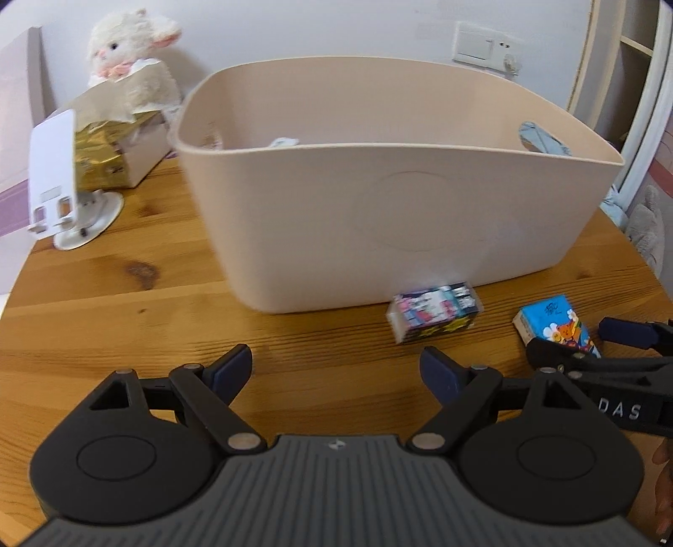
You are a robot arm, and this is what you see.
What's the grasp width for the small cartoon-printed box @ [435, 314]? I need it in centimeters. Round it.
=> approx. 3 cm
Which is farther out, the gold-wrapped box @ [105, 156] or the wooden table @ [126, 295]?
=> the gold-wrapped box
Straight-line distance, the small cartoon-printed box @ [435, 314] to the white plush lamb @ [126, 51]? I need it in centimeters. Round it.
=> approx. 49 cm
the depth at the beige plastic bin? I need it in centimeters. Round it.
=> approx. 12 cm
